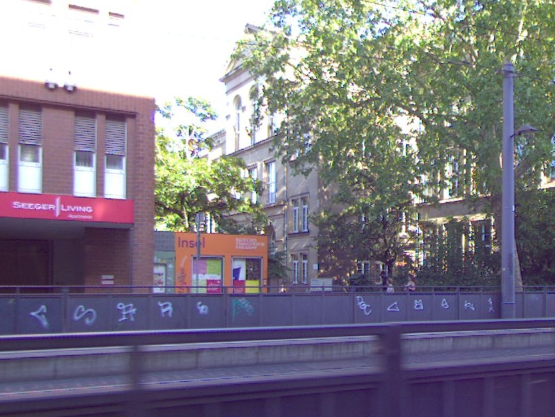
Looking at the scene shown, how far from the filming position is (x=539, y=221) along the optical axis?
30.2 m

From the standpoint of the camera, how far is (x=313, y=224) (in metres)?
41.6

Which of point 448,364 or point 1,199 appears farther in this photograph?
point 1,199

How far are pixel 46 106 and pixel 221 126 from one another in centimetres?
3562

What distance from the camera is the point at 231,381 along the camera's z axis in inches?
348

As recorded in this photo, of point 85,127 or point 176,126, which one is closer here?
point 85,127

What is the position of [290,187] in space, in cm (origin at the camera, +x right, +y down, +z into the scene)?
(102, -130, 4466)

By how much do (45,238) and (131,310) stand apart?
21.1m

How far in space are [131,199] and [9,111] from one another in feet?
13.4

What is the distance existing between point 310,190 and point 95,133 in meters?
22.1

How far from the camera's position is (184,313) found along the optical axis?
12603 millimetres

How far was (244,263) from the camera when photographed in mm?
26530

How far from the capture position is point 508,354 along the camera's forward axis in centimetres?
1118

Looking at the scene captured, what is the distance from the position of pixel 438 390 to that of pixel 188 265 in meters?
18.4

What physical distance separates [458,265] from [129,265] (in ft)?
46.4

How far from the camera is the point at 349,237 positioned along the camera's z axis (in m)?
36.4

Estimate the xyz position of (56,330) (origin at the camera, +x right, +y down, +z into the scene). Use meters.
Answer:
(-3.75, 2.04, 11.78)

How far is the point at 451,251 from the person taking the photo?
1109 inches

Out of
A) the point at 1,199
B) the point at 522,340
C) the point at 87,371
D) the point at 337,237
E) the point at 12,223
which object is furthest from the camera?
the point at 337,237

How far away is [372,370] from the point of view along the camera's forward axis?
31.5 feet

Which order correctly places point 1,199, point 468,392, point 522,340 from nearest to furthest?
1. point 468,392
2. point 522,340
3. point 1,199

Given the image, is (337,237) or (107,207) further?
(337,237)

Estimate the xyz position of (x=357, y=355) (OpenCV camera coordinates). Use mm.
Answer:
(1420, 2484, 11299)
